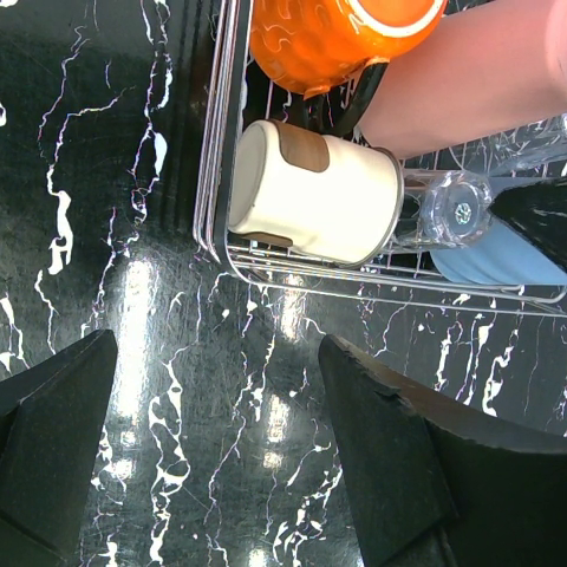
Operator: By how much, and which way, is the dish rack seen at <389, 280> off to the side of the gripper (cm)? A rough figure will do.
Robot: right by 14 cm
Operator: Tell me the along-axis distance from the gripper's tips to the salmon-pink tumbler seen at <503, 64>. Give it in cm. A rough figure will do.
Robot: 15 cm
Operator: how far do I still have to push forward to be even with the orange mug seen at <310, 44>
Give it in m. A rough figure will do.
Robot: 0.18 m
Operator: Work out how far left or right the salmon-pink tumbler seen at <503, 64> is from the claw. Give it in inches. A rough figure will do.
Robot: right by 6 in
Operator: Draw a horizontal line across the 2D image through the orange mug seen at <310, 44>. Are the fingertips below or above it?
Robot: below
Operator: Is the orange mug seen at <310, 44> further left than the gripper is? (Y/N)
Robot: N
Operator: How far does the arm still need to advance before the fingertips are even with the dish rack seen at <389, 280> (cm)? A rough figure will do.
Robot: 17 cm
